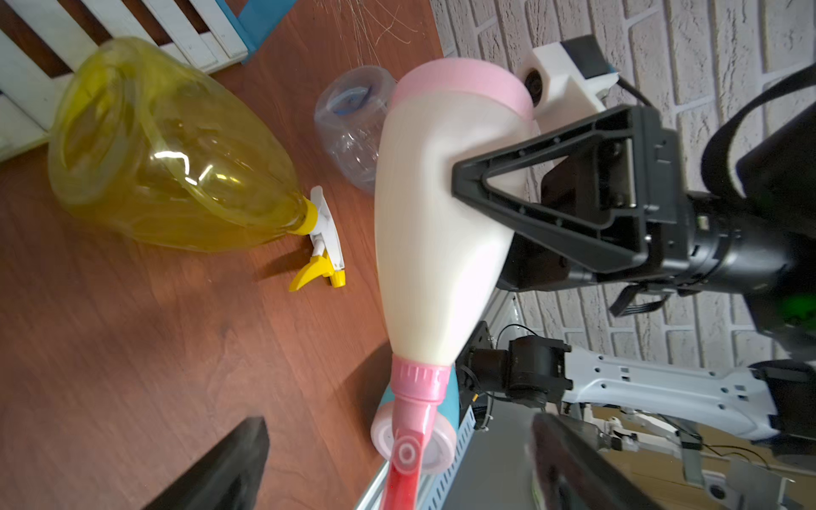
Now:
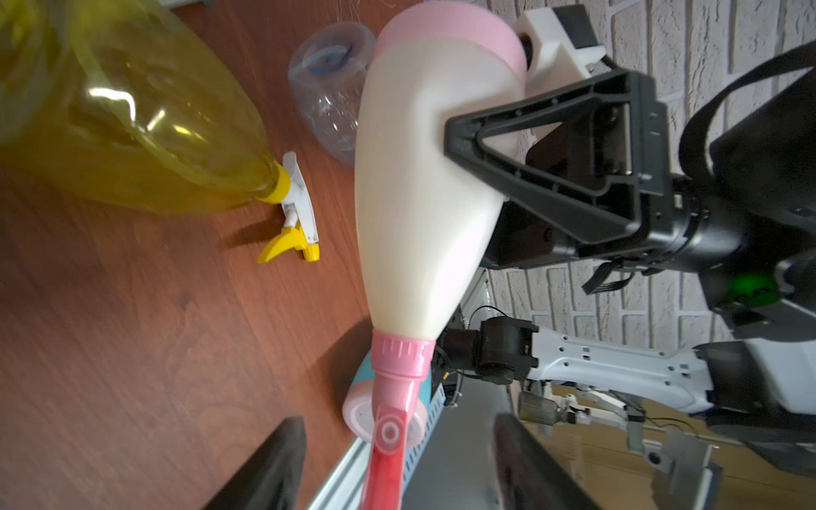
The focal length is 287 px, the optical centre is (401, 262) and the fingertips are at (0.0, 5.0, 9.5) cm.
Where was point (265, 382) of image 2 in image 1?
[296, 405]
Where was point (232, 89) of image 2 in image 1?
[266, 139]
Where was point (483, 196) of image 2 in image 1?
[491, 231]
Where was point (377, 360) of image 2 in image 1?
[396, 384]
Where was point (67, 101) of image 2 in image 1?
[136, 165]
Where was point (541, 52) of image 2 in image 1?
[550, 86]
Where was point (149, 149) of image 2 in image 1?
[198, 199]
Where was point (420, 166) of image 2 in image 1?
[431, 207]
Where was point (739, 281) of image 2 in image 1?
[788, 302]
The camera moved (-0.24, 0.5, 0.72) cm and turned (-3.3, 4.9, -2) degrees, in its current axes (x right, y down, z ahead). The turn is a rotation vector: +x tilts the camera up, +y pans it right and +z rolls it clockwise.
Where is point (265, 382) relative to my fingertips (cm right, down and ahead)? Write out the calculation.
In image 1: (296, 405)
Lens distortion: small
Without the rotation = (296, 405) rotated by (3.3, -4.9, 2) degrees = (266, 385)
Shift in y = 385 - 382 = 3 px, too small to triangulate
Estimated depth ≈ 24.1 cm
Right of the camera ≈ -11.4 cm
Down from the camera ≈ 9.4 cm
Offset = (right, down, depth) - fingertips = (-11.4, 9.4, 24.1) - (0.0, 5.0, 9.5) = (-11.4, 4.4, 14.6) cm
Between the fingers? no
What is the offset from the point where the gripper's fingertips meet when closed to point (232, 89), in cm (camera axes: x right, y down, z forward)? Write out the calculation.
In image 1: (266, 139)
Lens distortion: small, but non-square pixels can throw off triangulation
Estimated depth ≈ 16.0 cm
Right of the camera ≈ -9.4 cm
Down from the camera ≈ -9.1 cm
Offset = (right, down, depth) - fingertips = (-9.4, -9.1, 16.0) - (0.0, 5.0, 9.5) = (-9.4, -14.1, 6.5) cm
Between the fingers? no
